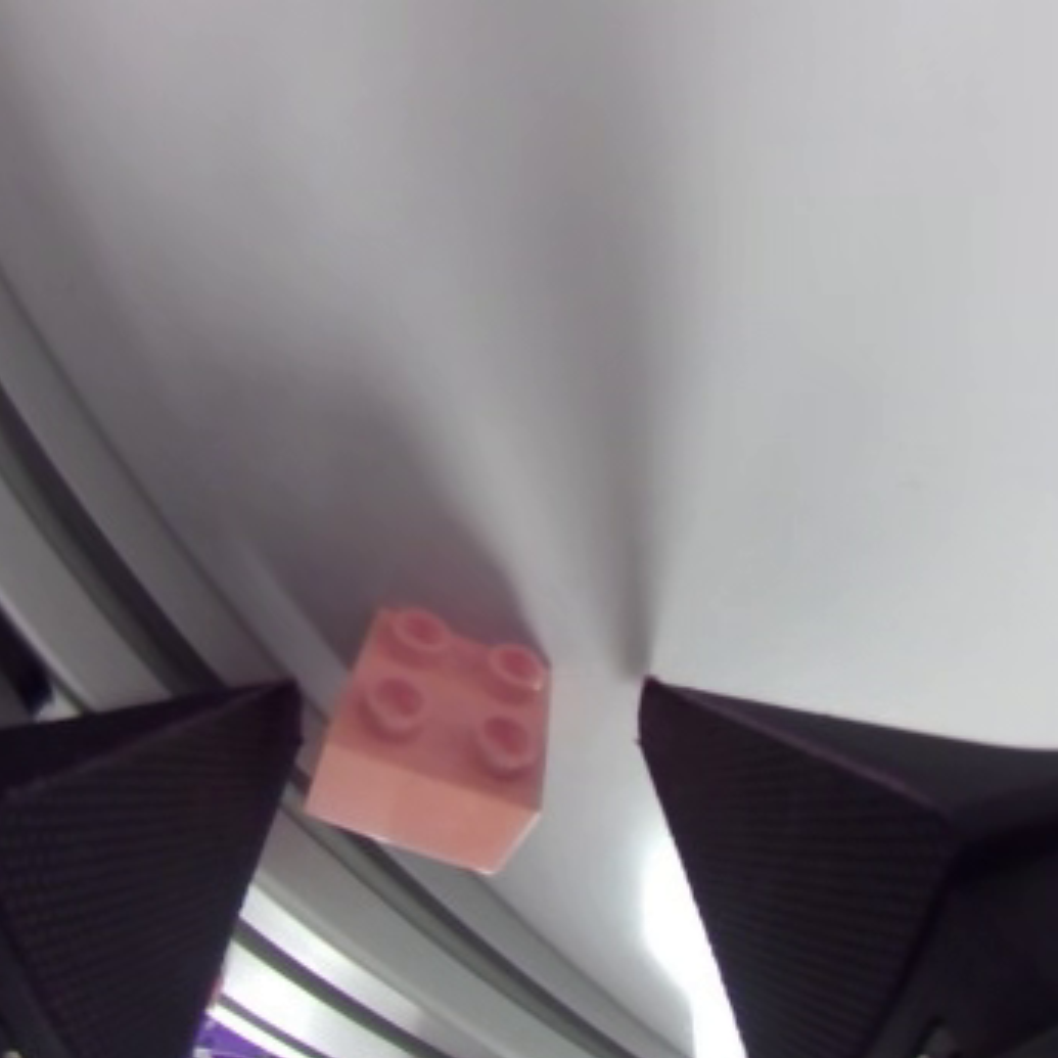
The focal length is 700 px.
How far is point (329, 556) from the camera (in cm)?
11.2
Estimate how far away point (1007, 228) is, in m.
0.071
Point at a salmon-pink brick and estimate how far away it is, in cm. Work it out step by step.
Position in the image: (424, 737)
Edges: (336, 703), (544, 776)
Size in pixels = √((544 − 336)² + (776 − 703)²) = 220 px
True size ≈ 3.1 cm
Depth = focal length × true size ÷ size in pixels = 700 × 3.1 ÷ 220 = 9.9 cm
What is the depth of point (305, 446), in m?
0.103
